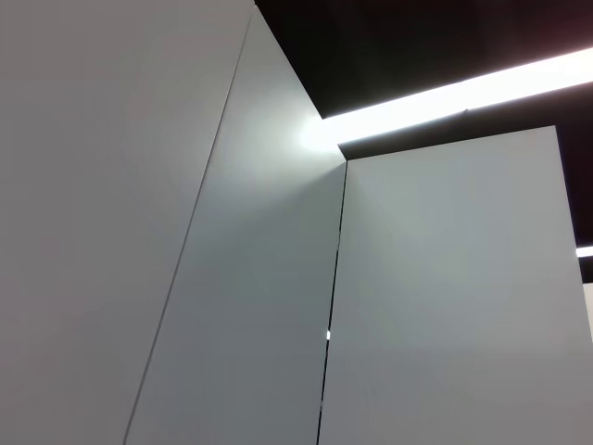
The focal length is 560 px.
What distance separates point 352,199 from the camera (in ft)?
4.124

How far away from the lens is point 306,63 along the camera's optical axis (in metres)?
2.996

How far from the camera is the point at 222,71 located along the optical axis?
0.827 m

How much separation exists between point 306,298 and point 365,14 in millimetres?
1907

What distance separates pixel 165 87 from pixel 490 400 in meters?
0.643

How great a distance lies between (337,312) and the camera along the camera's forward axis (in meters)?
1.099

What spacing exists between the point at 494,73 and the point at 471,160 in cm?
183.7

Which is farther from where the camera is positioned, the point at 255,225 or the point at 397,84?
the point at 397,84

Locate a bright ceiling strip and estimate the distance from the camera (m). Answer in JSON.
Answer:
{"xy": [463, 93], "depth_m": 2.976}

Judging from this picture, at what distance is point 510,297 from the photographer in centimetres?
92.9

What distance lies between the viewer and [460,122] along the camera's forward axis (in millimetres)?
3225

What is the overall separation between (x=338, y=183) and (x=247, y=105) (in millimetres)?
419

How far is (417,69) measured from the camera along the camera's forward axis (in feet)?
9.344

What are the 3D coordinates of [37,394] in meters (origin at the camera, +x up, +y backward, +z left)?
(-0.140, -0.471, 0.209)

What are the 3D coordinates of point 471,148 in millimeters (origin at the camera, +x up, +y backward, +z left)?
(156, -1159, -369)

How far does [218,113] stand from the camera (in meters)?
0.800

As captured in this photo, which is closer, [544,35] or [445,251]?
[445,251]

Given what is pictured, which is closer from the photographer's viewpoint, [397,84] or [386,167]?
[386,167]
